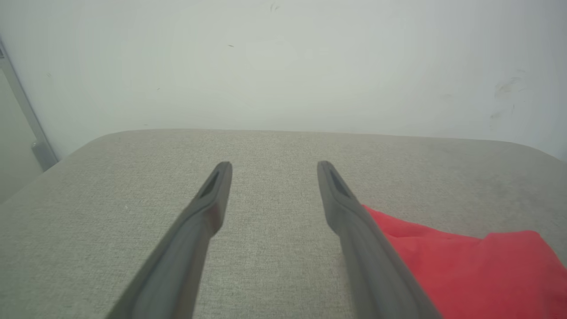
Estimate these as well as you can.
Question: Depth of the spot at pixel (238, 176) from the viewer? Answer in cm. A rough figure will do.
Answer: approx. 33 centimeters

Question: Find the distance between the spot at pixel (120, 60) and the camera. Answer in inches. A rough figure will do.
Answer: approx. 22 inches

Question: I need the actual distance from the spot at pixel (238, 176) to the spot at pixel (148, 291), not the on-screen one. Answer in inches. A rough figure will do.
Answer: approx. 11 inches

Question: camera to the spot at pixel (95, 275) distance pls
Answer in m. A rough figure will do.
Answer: approx. 0.19 meters

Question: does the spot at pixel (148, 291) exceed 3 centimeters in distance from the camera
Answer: yes

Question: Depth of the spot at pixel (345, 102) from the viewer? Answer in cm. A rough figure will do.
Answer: approx. 65 centimeters

